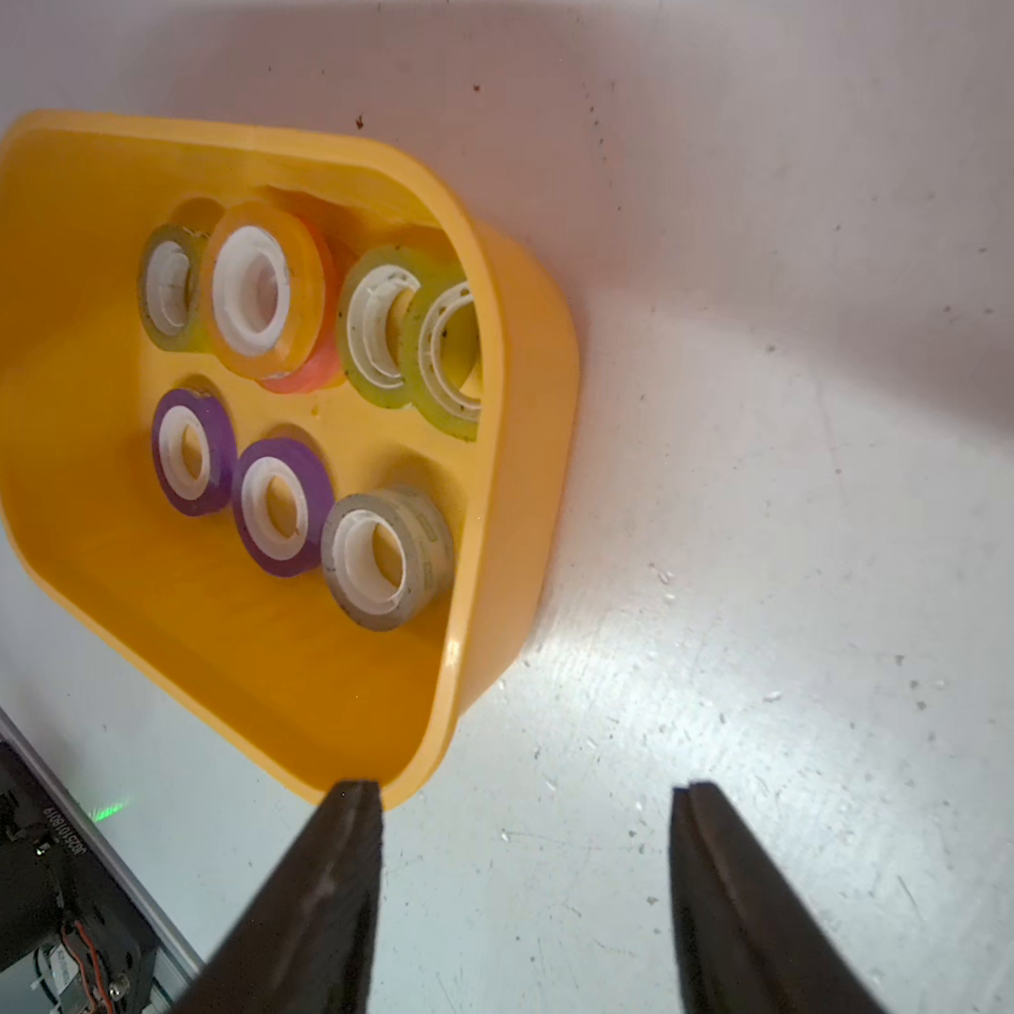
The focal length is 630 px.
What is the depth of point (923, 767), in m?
0.159
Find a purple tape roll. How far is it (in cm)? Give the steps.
Pixel: (194, 424)
Opposite edges: (193, 392), (193, 515)
Size in the image = 515 - 392 = 123 px
Real size ≈ 5.3 cm
Distance from the camera = focal length · real size / size in the image = 630 · 5.3 / 123 = 27.1 cm
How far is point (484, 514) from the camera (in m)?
0.138
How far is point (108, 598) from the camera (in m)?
0.246
